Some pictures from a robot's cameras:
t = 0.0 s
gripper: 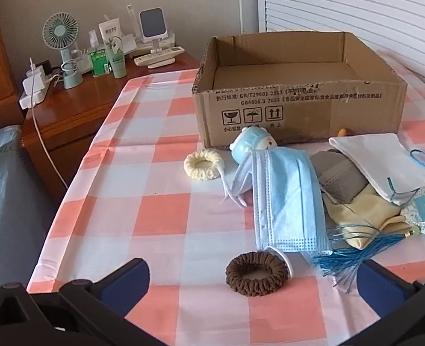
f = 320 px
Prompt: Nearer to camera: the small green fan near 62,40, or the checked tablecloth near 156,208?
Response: the checked tablecloth

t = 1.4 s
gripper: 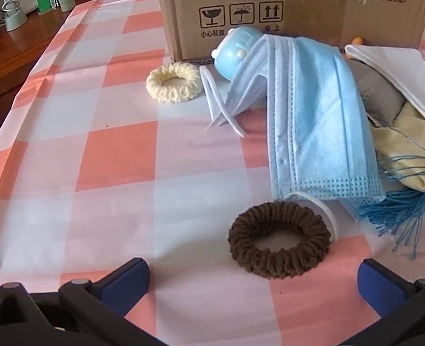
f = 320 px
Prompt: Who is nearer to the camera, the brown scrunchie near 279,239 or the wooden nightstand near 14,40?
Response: the brown scrunchie

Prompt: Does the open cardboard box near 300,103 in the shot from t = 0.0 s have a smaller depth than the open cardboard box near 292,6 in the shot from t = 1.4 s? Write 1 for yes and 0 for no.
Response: 0

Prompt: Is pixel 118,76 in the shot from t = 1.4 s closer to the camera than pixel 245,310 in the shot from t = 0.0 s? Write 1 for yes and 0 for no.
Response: 0

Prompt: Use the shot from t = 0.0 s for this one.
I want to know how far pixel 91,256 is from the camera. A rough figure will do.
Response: 29 cm

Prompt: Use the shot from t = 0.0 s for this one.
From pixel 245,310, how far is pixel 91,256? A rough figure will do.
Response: 16 cm

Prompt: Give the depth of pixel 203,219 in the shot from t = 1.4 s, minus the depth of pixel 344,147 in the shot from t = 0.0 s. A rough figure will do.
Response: -15 cm

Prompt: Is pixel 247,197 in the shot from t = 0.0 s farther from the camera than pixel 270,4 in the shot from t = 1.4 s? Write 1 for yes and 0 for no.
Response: 1

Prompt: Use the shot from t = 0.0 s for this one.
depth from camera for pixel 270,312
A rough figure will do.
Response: 22 cm

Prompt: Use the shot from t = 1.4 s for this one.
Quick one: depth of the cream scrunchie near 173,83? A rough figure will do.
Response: 25 cm

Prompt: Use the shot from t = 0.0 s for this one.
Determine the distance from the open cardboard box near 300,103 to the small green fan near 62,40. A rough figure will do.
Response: 70 cm

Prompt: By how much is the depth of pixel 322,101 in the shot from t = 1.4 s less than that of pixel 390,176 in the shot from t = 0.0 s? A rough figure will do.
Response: 14 cm

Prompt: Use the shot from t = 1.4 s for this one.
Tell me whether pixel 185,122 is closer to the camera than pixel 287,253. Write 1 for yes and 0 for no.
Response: 0

